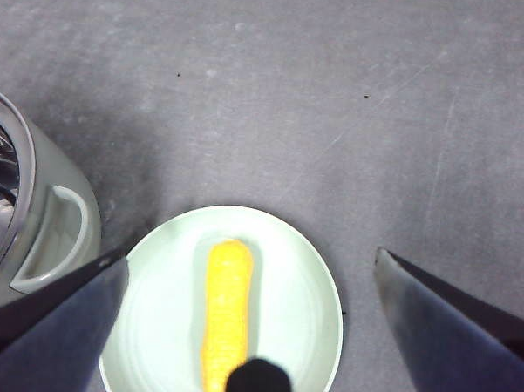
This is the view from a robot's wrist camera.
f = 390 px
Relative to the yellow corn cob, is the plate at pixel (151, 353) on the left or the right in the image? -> left
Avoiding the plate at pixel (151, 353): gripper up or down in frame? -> up
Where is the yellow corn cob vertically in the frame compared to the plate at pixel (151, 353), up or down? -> up
